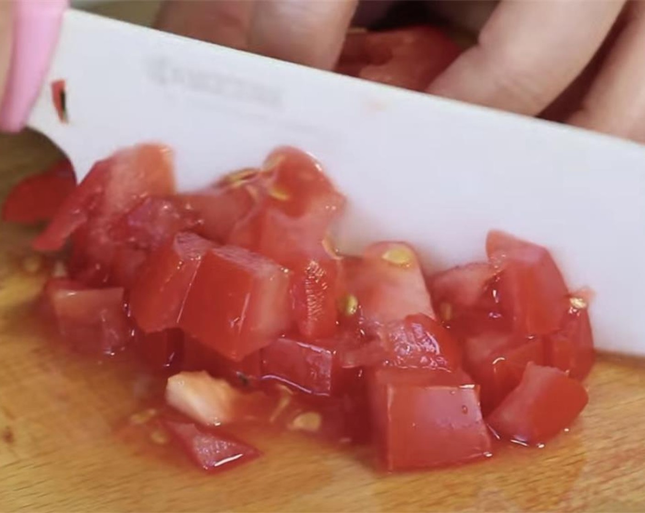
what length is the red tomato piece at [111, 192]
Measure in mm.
29 mm

